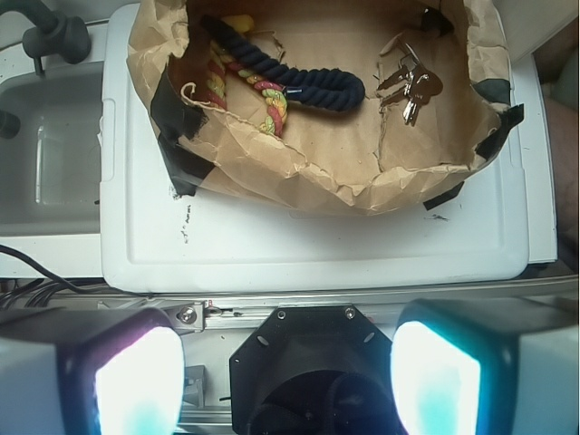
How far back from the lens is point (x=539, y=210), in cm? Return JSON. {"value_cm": 27.6}
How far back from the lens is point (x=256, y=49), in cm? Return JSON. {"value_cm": 24.9}
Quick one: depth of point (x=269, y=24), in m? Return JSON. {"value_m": 0.285}
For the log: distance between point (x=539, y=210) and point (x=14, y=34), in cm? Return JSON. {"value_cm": 60.6}
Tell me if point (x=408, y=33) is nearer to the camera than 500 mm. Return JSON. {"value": true}
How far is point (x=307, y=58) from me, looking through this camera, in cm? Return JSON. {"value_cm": 28.8}
